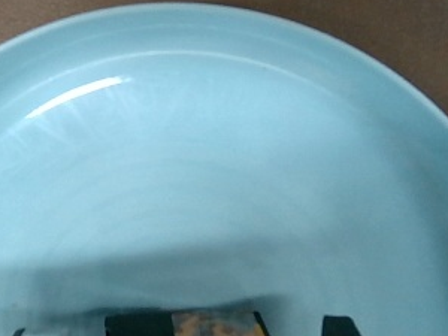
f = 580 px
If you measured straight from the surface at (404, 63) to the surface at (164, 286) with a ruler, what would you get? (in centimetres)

The 3D distance between the surface at (404, 63) and the surface at (164, 286) comes to 8.9cm.

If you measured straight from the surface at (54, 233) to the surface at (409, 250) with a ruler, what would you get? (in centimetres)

The 3D distance between the surface at (54, 233) and the surface at (409, 250) comes to 9.5cm.

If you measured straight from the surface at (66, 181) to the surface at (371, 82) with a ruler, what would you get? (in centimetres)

The 3D distance between the surface at (66, 181) and the surface at (371, 82) comes to 8.3cm.

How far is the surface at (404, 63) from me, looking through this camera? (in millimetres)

The range from the camera to the surface at (404, 63) is 155mm.

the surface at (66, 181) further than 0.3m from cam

No.

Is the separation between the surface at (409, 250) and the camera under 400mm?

Yes.

